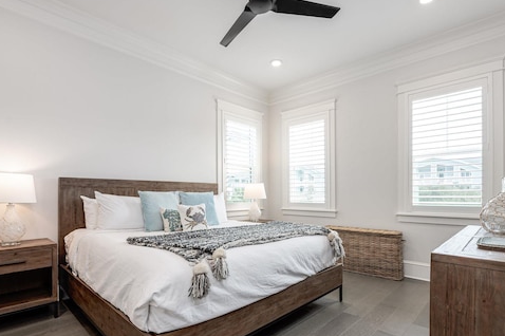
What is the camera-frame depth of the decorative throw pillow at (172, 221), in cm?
291.0
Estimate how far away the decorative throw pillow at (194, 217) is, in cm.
296.2
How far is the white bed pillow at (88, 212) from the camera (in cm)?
292.7
